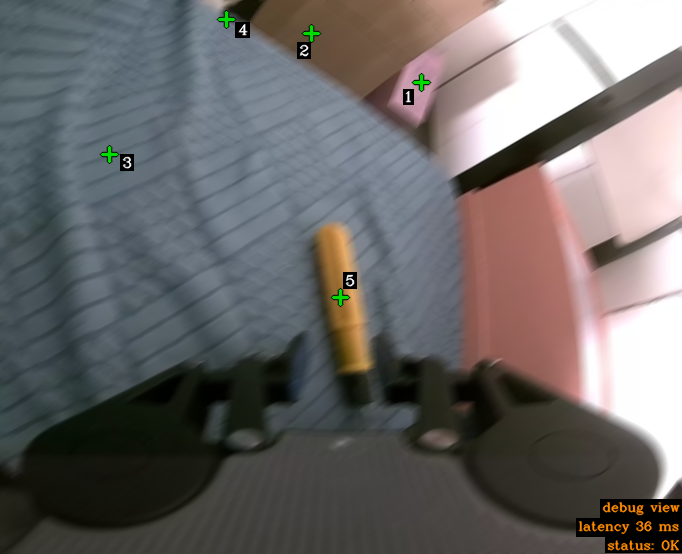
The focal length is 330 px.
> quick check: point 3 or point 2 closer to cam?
point 3
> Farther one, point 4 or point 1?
point 1
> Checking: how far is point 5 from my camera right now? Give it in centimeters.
approx. 20.2 cm
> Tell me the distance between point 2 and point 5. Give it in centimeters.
approx. 81.0 cm
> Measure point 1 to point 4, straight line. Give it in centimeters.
approx. 96.8 cm
